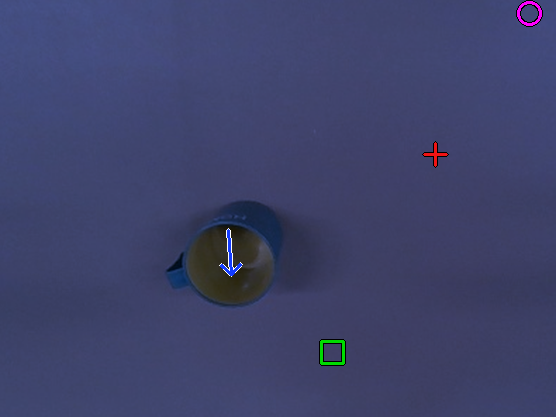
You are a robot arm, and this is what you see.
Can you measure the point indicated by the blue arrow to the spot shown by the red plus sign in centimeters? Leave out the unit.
24.3

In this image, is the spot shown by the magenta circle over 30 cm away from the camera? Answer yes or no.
yes

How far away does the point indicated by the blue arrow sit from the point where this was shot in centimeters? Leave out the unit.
57.5

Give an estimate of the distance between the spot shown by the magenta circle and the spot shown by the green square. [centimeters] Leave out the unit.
40.5

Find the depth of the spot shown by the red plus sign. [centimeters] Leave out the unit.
54.4

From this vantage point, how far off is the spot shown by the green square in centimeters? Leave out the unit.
61.0

